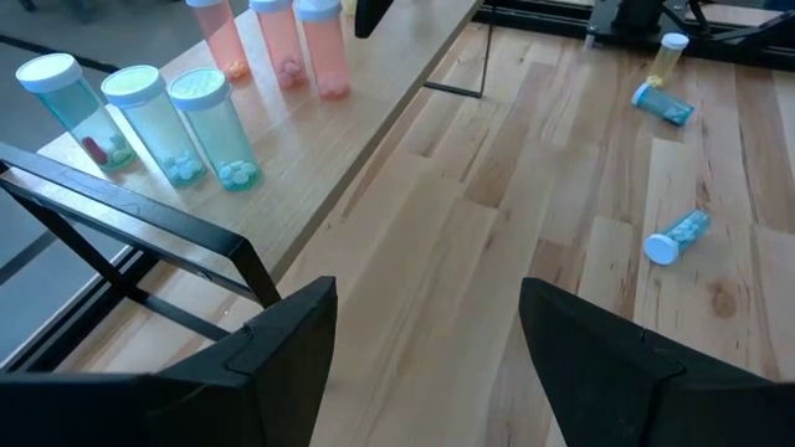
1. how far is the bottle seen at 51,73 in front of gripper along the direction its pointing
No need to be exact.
11 cm.
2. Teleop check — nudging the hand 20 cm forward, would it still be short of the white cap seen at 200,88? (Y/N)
N.
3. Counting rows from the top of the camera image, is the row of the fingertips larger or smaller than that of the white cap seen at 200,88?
Larger.
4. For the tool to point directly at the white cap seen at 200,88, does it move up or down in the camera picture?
Up.
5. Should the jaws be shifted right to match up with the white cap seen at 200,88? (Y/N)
N.
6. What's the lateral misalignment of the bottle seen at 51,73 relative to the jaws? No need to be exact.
Left: 18 cm.
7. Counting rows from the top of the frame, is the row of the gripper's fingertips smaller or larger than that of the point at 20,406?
Smaller.
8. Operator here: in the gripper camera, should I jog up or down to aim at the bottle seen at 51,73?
Up.
